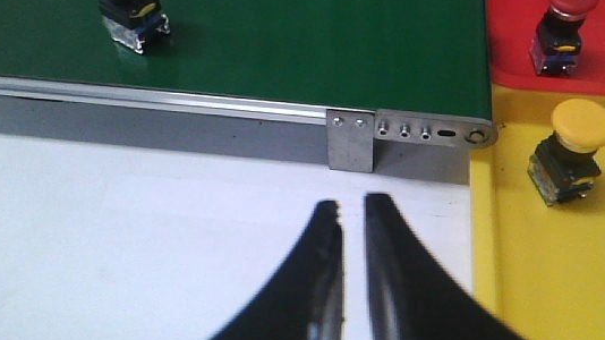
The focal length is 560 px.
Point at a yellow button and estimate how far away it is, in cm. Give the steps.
Pixel: (584, 126)
Edges: (571, 100), (595, 149)
Span in pixels = √((595 − 571)² + (149 − 100)²) = 55 px
Real span ≈ 3.5 cm
Distance from the camera = focal length × real span / span in pixels = 560 × 3.5 / 55 = 35.6 cm
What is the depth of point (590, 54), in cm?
49.6
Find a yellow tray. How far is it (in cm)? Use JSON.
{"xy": [602, 277], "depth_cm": 35.9}
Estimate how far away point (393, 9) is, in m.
0.44
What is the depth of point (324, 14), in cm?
43.4
